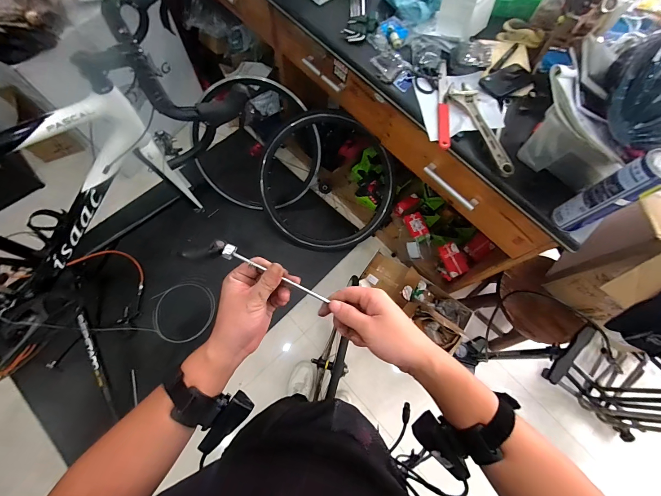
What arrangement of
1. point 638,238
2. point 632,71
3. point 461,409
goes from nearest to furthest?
point 461,409, point 632,71, point 638,238

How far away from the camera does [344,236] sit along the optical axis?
161.6cm

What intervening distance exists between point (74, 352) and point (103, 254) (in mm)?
465

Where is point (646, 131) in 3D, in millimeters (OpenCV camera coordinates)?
(643, -236, 604)

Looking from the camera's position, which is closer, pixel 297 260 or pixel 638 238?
pixel 638 238

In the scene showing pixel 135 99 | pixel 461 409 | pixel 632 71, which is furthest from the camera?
pixel 135 99

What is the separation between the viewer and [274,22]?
1153 mm

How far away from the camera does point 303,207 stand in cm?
161.0

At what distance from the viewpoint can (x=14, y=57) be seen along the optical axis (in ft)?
3.702

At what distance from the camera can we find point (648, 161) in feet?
1.683

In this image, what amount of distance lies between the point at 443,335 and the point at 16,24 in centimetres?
197.0

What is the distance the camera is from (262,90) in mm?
1555

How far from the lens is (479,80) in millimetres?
834

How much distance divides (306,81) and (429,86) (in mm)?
879

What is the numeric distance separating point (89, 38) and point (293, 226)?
45.88 inches

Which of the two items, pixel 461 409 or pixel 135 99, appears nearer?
pixel 461 409

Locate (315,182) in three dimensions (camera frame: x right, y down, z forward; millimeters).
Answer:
(-76, -340, 1538)

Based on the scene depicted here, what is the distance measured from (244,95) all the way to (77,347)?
1.436m

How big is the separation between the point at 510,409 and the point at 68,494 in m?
0.447

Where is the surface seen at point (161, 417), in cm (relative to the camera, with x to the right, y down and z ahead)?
(-18.4, 18.4, 32.4)

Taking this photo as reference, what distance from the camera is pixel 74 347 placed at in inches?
53.44

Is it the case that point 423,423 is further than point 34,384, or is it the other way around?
point 34,384

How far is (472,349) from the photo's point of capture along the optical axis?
1423 mm
